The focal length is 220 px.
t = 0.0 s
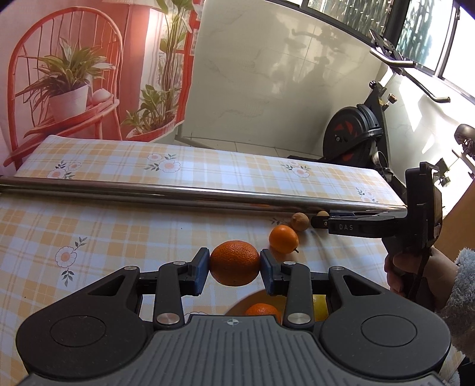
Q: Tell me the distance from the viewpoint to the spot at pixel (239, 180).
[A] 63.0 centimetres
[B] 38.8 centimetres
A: B
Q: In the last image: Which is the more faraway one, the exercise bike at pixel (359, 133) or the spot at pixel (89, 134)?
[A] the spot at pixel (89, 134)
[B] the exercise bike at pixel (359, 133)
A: B
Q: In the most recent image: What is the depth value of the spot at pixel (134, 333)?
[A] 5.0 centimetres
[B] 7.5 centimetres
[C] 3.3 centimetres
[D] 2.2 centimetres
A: A
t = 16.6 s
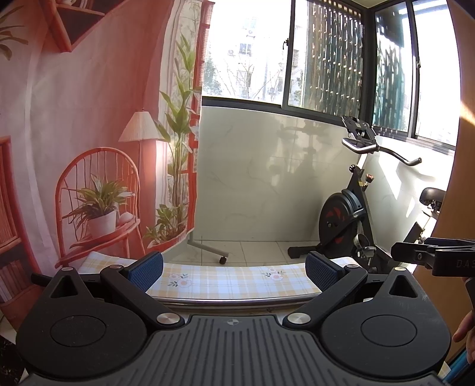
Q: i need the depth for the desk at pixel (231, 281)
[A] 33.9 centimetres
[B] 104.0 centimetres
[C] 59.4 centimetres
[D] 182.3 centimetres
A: C
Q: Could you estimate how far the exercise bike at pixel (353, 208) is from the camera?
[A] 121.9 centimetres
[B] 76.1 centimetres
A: A
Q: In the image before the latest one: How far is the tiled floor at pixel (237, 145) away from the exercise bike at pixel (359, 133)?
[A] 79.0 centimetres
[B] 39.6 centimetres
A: A
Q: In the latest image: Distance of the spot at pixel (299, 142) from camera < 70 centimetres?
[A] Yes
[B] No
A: B
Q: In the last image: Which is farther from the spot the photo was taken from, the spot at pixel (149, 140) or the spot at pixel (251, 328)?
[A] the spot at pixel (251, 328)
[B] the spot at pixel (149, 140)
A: B
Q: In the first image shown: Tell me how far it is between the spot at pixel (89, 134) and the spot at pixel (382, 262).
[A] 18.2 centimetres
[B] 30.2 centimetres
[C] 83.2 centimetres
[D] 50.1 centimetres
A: C
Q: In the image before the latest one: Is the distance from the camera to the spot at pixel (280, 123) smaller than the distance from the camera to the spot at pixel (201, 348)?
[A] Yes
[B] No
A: B
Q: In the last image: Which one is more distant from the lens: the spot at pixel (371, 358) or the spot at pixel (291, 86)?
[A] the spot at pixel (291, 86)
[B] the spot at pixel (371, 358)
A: A
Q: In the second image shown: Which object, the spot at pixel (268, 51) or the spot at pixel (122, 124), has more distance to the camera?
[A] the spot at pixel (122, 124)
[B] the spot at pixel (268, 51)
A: B
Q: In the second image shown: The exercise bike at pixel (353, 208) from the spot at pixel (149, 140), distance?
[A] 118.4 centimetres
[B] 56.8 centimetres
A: A
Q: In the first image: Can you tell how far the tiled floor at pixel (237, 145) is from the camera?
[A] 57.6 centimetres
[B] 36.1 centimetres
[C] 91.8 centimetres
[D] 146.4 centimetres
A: D
